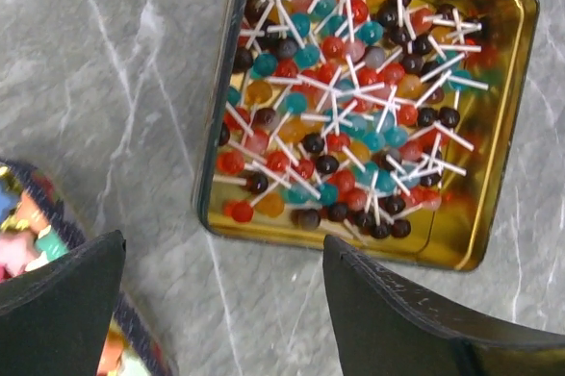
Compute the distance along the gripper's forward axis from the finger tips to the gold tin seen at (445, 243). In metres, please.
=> 0.068 metres
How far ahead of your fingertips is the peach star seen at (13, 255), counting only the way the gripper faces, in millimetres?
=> 31 millimetres
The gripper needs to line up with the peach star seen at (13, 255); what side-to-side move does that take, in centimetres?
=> 11.2 centimetres left
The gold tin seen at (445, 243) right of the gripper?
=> yep
